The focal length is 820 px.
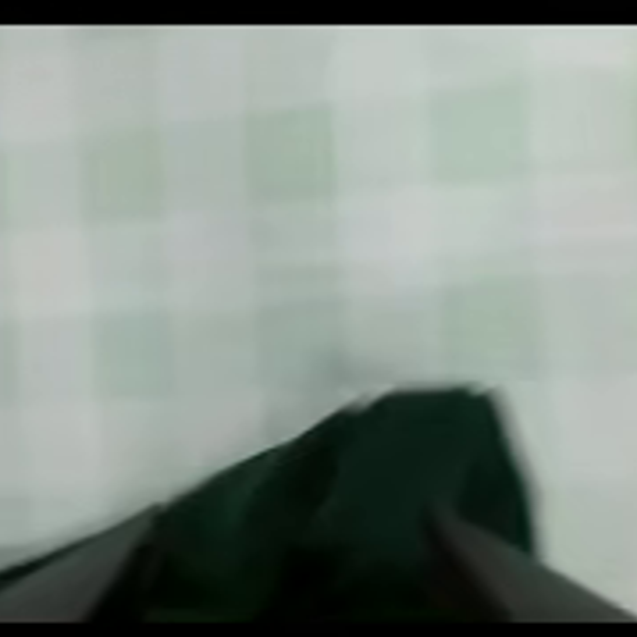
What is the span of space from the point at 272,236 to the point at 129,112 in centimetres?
9.2

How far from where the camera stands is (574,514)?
32.9 centimetres

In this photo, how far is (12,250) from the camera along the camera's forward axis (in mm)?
392

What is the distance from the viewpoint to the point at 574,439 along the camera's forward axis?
0.33m

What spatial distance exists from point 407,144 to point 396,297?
0.07 m

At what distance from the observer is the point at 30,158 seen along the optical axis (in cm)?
39.2

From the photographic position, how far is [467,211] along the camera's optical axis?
1.140 ft

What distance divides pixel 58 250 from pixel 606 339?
249mm

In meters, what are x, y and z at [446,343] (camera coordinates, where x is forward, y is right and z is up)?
(0.345, 0.054, -0.011)

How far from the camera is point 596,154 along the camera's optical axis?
1.108 feet

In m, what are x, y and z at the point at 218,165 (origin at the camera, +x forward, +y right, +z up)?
(0.372, -0.045, 0.069)

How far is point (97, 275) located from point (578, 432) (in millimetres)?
225

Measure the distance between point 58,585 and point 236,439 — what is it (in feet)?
0.73

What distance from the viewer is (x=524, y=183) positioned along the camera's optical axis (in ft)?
1.13

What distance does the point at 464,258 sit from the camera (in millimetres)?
346

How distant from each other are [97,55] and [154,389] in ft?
0.52

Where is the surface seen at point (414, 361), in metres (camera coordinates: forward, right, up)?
(0.347, 0.041, -0.018)

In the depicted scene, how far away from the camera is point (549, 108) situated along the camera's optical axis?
344 millimetres
